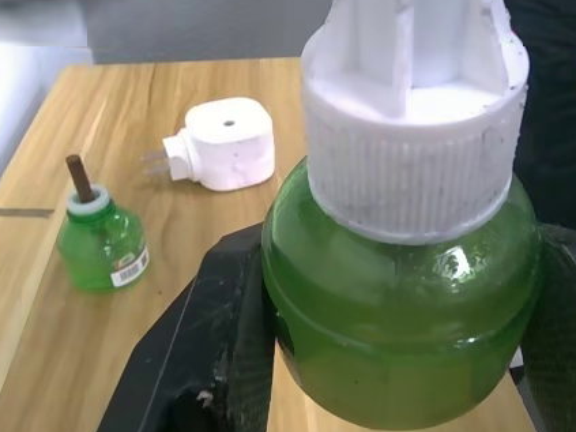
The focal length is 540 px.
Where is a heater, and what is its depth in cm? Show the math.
Pixel: (222, 143)
Edge pixels: (162, 144), (274, 144)
Apparent size = 274 - 162 = 112 px
True size ~ 7.5 cm
Distance = focal length * true size / apparent size = 540 * 7.5 / 112 = 36.2 cm
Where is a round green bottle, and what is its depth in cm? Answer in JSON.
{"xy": [401, 320], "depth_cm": 6.6}
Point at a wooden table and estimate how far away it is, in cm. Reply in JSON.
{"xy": [8, 320], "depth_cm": 29.0}
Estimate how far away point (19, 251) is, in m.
0.330
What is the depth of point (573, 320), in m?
0.068
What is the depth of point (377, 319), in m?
0.066
